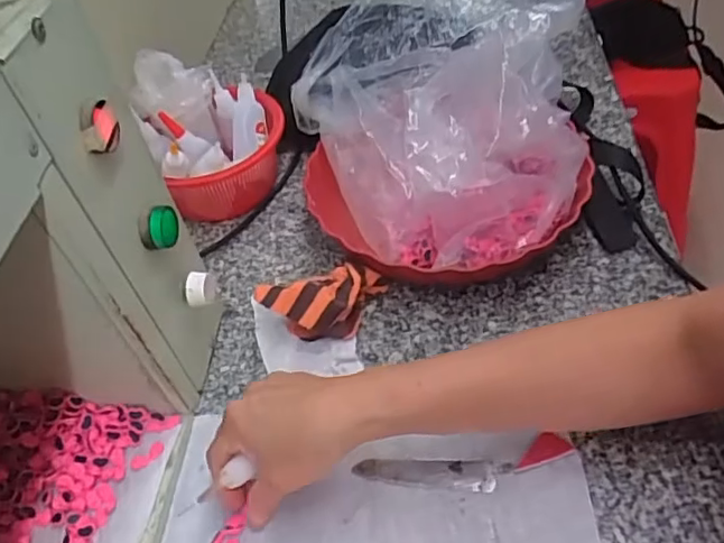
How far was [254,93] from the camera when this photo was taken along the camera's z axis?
24.74 inches

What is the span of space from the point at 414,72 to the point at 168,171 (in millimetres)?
242

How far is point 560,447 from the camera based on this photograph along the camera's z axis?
0.422 m

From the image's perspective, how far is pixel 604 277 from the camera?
51.8cm

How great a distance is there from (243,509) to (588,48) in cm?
63.4

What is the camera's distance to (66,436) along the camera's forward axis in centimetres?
44.3

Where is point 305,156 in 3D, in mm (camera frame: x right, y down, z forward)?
(-61, -123, 680)

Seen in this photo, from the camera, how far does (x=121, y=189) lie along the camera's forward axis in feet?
1.284

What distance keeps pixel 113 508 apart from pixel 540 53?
0.477 metres

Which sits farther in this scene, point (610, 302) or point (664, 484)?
point (610, 302)

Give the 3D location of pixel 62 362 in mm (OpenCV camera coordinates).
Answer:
(-209, 64, 441)

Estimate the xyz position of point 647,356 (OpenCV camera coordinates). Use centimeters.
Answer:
(16.6, 4.9, 36.8)

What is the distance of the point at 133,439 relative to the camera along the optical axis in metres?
0.445

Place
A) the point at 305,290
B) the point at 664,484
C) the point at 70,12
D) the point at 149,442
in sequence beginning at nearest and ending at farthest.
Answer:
the point at 70,12 < the point at 664,484 < the point at 149,442 < the point at 305,290

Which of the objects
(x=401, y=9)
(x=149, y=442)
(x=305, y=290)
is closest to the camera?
(x=149, y=442)

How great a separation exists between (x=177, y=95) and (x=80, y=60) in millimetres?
261

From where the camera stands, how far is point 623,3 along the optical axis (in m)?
1.121

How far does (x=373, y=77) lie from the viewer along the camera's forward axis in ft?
2.014

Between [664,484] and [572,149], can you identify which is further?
[572,149]

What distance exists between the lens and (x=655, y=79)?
1109 millimetres

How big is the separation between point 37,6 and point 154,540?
0.321 metres

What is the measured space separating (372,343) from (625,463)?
0.199 metres
